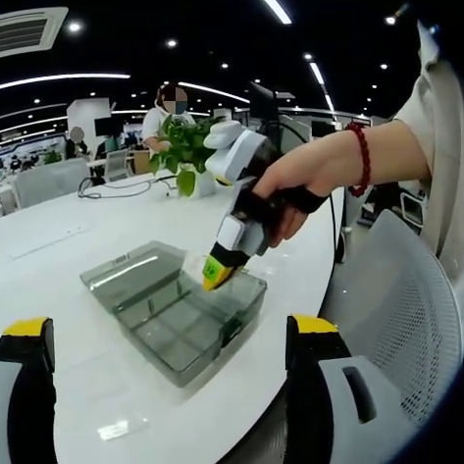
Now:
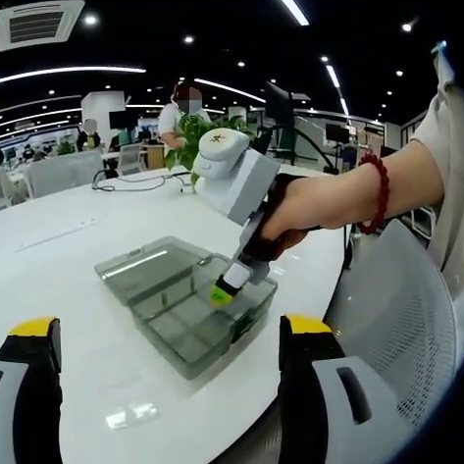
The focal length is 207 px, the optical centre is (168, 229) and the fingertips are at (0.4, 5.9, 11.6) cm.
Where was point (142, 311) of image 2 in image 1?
[128, 319]
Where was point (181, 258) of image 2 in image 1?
[167, 263]
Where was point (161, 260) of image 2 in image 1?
[147, 266]
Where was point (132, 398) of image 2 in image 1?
[122, 409]
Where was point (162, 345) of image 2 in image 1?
[149, 353]
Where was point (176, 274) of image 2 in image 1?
[162, 279]
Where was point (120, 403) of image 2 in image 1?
[110, 414]
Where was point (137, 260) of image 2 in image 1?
[124, 267]
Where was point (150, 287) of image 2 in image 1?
[136, 294]
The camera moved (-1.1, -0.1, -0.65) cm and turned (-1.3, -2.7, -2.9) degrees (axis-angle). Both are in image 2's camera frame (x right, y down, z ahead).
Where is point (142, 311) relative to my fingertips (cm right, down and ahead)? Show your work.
Match in image 1: (128, 319)
Lens distortion: small
With the camera's turn undone = (128, 319) rotated by (1.3, 2.7, 2.9) degrees = (134, 311)
Shift in x = 134 - 142 = -8 px, too small to triangulate
Depth by eye ~ 25.5 cm
Right of the camera ~ -3.3 cm
Down from the camera ~ 10.8 cm
Offset = (right, down, depth) - fingertips = (-3.3, 10.8, 25.5) - (0.4, 5.9, 11.6) = (-3.7, 4.9, 13.9) cm
Between the fingers? no
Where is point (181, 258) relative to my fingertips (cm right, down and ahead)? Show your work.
Match in image 1: (167, 263)
Lens distortion: small
With the camera's turn undone = (167, 263) rotated by (1.3, 2.7, 2.9) degrees = (175, 258)
Shift in x = 175 - 181 = -6 px, too small to triangulate
Depth by eye ~ 34.7 cm
Right of the camera ~ 2.3 cm
Down from the camera ~ 5.0 cm
Offset = (right, down, depth) - fingertips = (2.3, 5.0, 34.7) - (0.4, 5.9, 11.6) = (1.9, -0.9, 23.1) cm
Between the fingers? no
